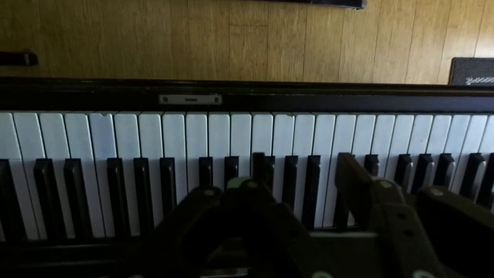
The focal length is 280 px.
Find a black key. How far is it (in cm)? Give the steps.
Position in the image: (45, 180)
Opposite edges: (41, 158), (57, 240)
Apparent size = √((57 − 41)² + (240 − 158)²) = 84 px
Actual size ≈ 9.4 cm
Depth = focal length × actual size / apparent size = 280 × 9.4 / 84 = 31.3 cm
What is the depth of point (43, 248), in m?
0.311
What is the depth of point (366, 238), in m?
0.096
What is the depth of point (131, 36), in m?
0.964
